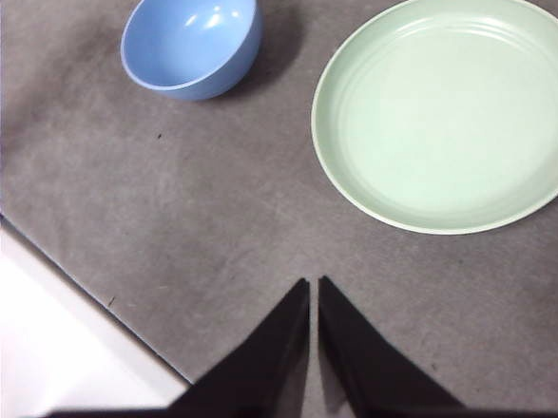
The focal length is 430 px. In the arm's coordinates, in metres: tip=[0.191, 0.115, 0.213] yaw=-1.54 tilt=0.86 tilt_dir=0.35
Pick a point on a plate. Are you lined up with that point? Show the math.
Plate: pixel (456, 109)
Spot straight below the gripper: (408, 348)
Gap right in the picture: about 0.053 m
Gap up in the picture: about 0.172 m
Picture right, in the arm's axes = (cos(yaw), sin(yaw)) = (cos(-1.54), sin(-1.54)) = (0.031, -1.000)
Picture up, in the arm's axes = (-sin(yaw), cos(yaw)) = (1.000, 0.031)
Move = gap right * picture right + gap up * picture up = 0.053 * (0.031, -1.000) + 0.172 * (1.000, 0.031) = (0.174, -0.048) m
New position = tip + move = (0.191, 0.115) + (0.174, -0.048) = (0.365, 0.067) m
Distance to move = sqrt(0.174^2 + (-0.048)^2) = 0.180 m
Lined up (within 0.02 m)? 0.180 >= 0.02, so no
